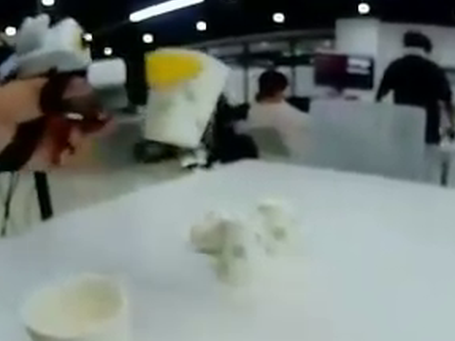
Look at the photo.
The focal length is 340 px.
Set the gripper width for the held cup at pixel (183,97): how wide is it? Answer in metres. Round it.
From the image, the width of the held cup at pixel (183,97) is estimated at 0.06 metres.
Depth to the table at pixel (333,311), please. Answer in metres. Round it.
The table at pixel (333,311) has a depth from the camera of 0.35 metres.
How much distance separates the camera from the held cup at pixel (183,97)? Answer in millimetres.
In this image, the depth of the held cup at pixel (183,97) is roughly 282 millimetres.
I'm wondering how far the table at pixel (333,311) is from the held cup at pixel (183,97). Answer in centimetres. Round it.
In the real scene, the held cup at pixel (183,97) and the table at pixel (333,311) are separated by 27 centimetres, point to point.
